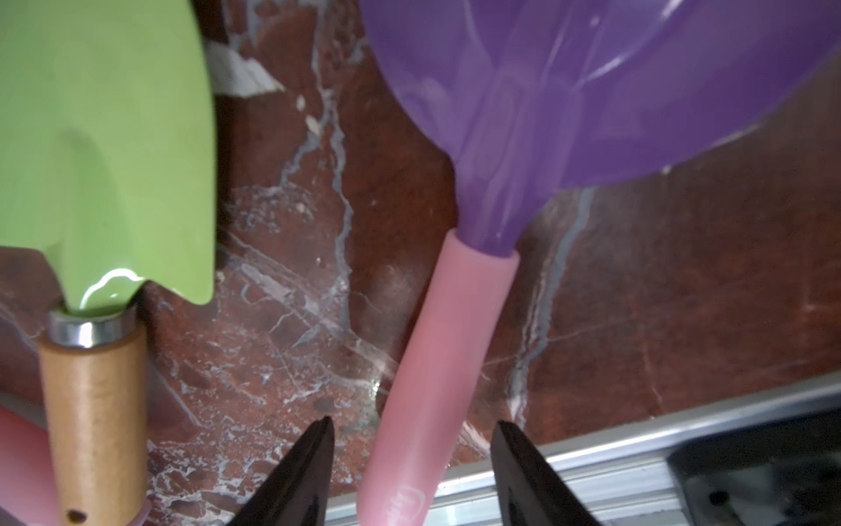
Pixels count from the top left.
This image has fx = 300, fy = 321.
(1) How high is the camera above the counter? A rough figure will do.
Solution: approximately 0.07 m
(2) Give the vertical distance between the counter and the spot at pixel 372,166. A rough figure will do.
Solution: approximately 0.00 m
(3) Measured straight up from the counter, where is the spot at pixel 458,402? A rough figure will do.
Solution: approximately 0.02 m
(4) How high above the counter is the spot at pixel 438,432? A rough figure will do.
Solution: approximately 0.02 m
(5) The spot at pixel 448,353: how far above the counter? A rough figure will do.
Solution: approximately 0.02 m
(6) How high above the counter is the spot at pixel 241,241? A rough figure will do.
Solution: approximately 0.00 m
